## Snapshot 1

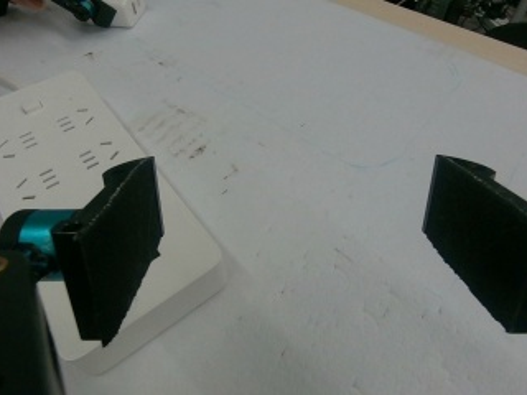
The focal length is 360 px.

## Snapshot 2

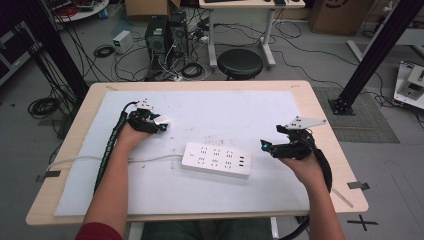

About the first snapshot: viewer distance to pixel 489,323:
192 millimetres
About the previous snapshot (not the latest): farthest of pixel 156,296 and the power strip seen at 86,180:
the power strip seen at 86,180
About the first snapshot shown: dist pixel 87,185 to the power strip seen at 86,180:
4 millimetres
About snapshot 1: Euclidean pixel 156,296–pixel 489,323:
175 millimetres
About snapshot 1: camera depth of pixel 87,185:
213 millimetres
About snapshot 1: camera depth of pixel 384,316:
194 millimetres
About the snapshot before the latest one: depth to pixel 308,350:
184 millimetres
